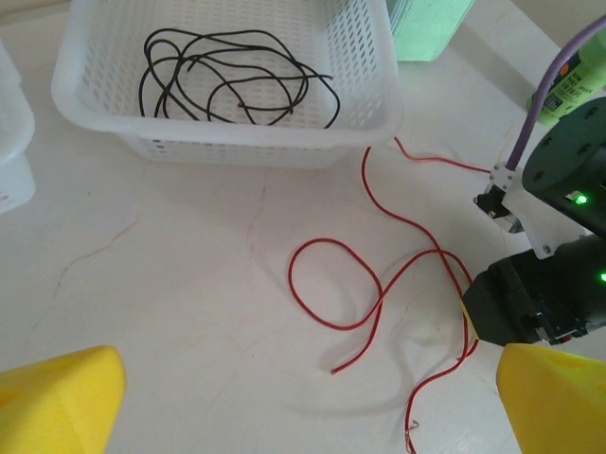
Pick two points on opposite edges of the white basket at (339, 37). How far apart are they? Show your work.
Physical span ≈ 26.5 cm
Opposite edges: (53, 83), (399, 83)
Span in pixels = 399 - 53 = 346 px
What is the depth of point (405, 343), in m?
0.334
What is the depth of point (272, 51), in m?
0.431
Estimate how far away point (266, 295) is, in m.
0.331
